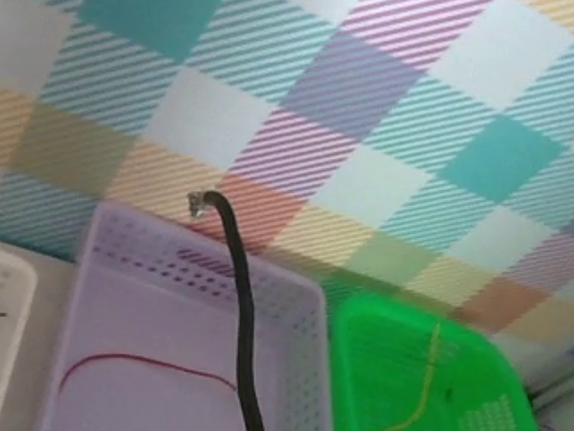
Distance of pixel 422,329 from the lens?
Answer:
30.7 inches.
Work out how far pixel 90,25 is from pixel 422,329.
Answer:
18.8 inches.
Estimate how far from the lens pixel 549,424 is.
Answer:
39.3 inches.
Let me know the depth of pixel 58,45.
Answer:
20.8 inches.
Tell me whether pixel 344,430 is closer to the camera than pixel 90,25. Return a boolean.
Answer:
False
